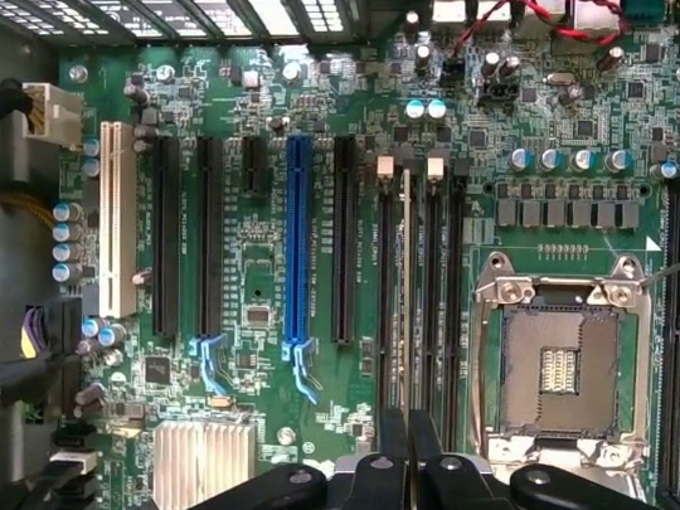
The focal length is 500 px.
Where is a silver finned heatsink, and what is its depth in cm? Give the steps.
Location: (203, 462)
Endpoints: (154, 467), (255, 467)
Span in pixels = 255 - 154 = 101 px
Physical span ≈ 4.5 cm
Depth = focal length * physical span / span in pixels = 500 * 4.5 / 101 = 22.3 cm
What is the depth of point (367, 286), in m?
0.22
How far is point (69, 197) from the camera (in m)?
0.23
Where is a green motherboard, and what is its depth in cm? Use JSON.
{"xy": [267, 297], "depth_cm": 22.6}
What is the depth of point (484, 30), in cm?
21.3
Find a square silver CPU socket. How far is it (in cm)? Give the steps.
Location: (555, 368)
Endpoints: (493, 372), (648, 376)
Span in pixels = sqrt((648 - 493)^2 + (376 - 372)^2) = 155 px
Physical span ≈ 6.7 cm
Depth = focal length * physical span / span in pixels = 500 * 6.7 / 155 = 21.6 cm
